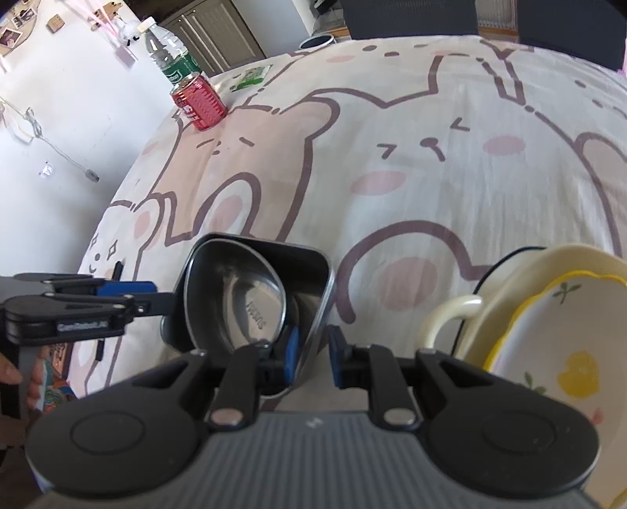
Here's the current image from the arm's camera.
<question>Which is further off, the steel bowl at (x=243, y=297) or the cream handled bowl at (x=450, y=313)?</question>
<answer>the steel bowl</answer>
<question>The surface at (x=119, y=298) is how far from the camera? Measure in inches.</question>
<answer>Its depth is about 6.6 in.</answer>
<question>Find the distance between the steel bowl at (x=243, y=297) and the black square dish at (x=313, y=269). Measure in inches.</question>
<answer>My estimate is 2.5 in.</answer>
